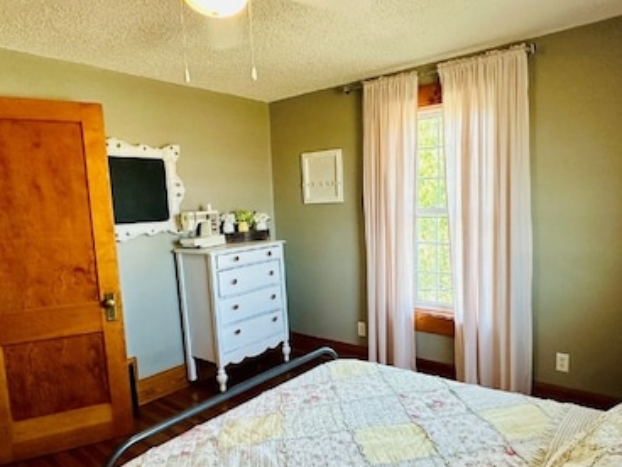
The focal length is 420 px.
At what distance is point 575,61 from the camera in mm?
2453

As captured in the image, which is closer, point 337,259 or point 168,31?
point 168,31

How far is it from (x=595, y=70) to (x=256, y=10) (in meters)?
1.97

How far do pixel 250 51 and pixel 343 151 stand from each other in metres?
1.16

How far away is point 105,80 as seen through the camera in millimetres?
3191

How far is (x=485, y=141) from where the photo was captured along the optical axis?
108 inches

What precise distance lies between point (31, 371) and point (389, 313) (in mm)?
2375

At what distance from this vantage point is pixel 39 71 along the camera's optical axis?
2.93 m

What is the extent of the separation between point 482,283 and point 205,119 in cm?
260

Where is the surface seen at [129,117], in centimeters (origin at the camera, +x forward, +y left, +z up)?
(331, 129, 83)

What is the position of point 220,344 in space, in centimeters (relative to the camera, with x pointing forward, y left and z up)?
(323, 65, -84)

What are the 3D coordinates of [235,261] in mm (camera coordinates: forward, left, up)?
(3336, 551, -227)

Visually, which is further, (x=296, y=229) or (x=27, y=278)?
(x=296, y=229)

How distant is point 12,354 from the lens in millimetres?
2589

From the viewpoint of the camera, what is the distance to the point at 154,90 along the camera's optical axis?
3.43 meters

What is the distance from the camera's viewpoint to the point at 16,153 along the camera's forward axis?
2583 millimetres

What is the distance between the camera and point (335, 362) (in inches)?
84.1

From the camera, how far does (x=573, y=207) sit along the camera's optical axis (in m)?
2.51

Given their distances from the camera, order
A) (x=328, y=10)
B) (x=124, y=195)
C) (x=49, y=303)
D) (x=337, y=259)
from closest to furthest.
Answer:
(x=328, y=10), (x=49, y=303), (x=124, y=195), (x=337, y=259)

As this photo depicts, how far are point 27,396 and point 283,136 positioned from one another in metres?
2.75

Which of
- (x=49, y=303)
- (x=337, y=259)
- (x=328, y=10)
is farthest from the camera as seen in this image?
(x=337, y=259)

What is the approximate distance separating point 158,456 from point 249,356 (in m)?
1.97

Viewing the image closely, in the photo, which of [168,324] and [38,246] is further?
[168,324]
